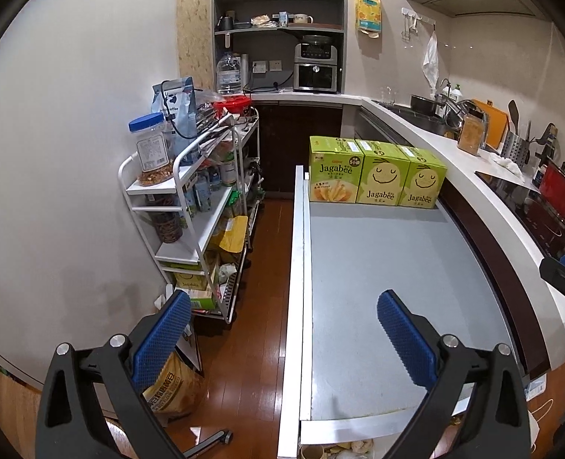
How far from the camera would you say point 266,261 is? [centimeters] 129.7 centimeters
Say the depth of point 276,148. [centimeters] 148.1 centimeters
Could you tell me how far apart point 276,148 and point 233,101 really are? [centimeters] 51.7 centimeters
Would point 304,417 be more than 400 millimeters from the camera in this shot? no
